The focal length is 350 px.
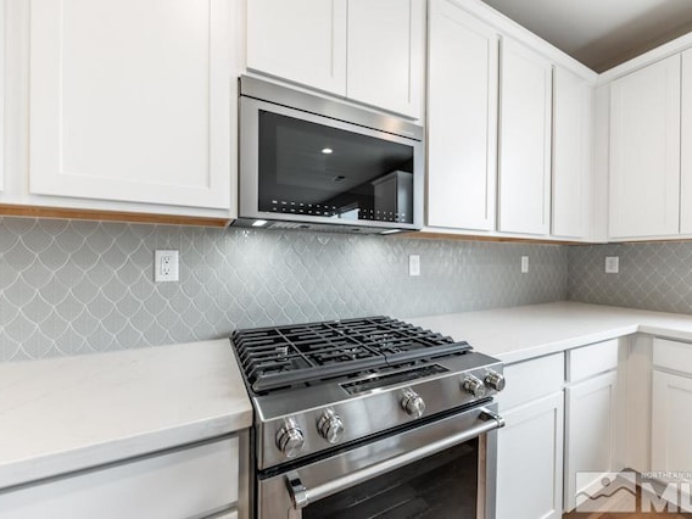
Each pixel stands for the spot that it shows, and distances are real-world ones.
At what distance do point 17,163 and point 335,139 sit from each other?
0.88 meters

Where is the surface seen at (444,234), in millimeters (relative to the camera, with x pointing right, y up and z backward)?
(473, 120, -1663)

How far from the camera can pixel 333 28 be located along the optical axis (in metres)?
1.24

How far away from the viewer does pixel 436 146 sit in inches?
59.4

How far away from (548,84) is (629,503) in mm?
2300

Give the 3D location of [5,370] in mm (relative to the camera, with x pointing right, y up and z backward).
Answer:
(-1002, -328, -1050)

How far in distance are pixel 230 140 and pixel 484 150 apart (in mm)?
1189

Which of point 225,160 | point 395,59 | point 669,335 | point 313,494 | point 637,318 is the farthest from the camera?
point 637,318

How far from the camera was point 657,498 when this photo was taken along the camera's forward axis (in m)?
1.76

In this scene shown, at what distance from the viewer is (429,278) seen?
197 centimetres

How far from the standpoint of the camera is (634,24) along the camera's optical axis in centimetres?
210

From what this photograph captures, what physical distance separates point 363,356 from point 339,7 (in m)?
1.22

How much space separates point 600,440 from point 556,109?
180 cm

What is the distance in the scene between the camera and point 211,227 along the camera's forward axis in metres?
1.39

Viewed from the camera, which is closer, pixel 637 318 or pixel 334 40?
pixel 334 40

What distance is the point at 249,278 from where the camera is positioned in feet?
4.83

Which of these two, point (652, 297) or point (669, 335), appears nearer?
point (669, 335)

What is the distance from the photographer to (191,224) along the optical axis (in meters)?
1.35

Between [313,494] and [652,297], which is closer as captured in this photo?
[313,494]

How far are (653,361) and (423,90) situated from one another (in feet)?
5.78

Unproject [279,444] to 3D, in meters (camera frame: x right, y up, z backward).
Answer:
(-0.15, -0.41, -0.78)

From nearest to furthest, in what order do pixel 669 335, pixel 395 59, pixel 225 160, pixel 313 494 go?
pixel 313 494, pixel 225 160, pixel 395 59, pixel 669 335

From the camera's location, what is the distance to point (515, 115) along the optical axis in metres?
1.80
